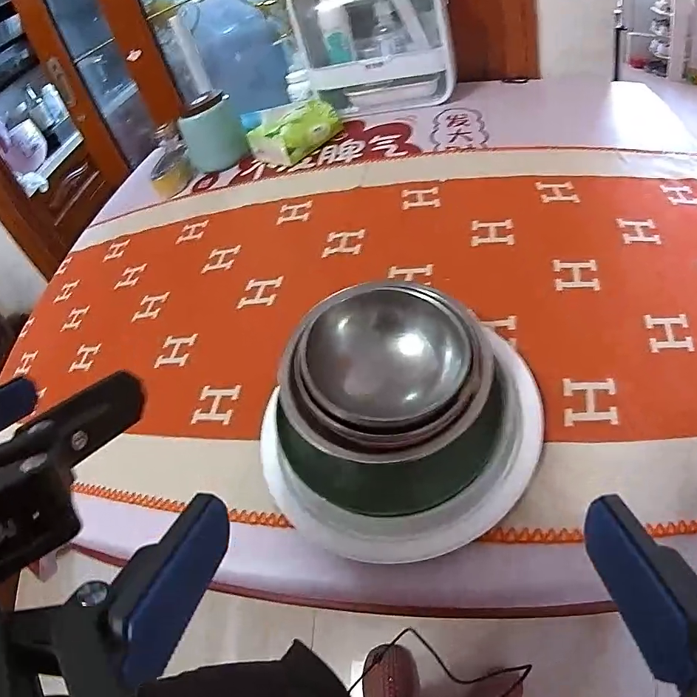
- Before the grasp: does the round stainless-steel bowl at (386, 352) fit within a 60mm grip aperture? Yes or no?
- no
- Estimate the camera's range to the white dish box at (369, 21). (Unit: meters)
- It's 0.605m away.
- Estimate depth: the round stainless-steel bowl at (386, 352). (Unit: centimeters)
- About 30.3cm.
